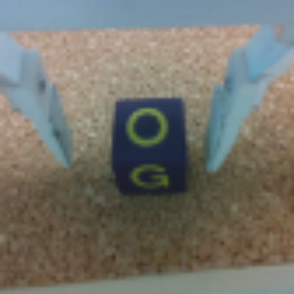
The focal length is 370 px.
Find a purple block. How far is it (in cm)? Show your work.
Pixel: (155, 148)
Opposite edges: (148, 99), (148, 190)
Size in the image = 190 - 99 = 91 px
Actual size ≈ 4.3 cm
Distance from the camera = focal length × actual size / size in the image = 370 × 4.3 / 91 = 17.5 cm
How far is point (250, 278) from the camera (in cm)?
17.2
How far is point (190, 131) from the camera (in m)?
0.21
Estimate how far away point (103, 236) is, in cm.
17.9
